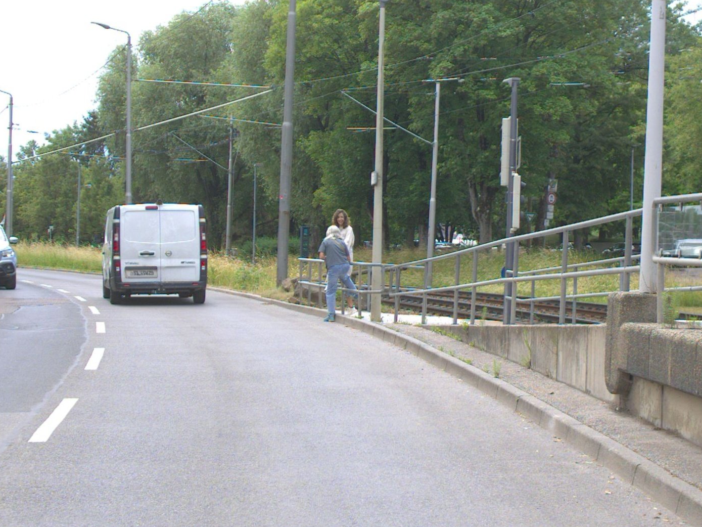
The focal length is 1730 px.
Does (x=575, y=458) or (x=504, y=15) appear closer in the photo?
(x=575, y=458)

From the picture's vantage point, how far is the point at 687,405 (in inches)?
442

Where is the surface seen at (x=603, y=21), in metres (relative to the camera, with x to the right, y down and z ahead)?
(10.12, -9.62, 69.29)

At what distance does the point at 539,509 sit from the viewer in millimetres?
9499

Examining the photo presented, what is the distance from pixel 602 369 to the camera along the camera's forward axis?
45.6ft

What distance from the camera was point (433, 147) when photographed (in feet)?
259

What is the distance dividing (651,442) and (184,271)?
21.9 m

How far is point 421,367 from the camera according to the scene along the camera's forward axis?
19099 mm

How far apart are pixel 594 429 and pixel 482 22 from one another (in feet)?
193

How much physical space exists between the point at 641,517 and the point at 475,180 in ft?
233

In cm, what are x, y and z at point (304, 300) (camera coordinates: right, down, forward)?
(-88, 70, 3265)

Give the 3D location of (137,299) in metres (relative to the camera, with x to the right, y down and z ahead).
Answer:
(-4.09, 0.68, 33.07)

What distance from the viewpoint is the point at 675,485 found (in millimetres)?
9639

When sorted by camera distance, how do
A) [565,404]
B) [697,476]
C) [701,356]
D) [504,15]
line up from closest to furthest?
1. [697,476]
2. [701,356]
3. [565,404]
4. [504,15]

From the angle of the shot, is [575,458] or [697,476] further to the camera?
[575,458]

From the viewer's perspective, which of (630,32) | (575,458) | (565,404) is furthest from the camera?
(630,32)

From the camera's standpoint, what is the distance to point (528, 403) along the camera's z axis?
557 inches

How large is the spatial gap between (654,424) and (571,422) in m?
0.75

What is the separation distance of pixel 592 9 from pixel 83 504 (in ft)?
197

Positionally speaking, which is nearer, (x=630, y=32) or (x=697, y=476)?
(x=697, y=476)

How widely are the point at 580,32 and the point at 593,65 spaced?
186cm

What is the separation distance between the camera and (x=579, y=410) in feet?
43.7

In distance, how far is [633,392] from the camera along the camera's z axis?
1240 cm
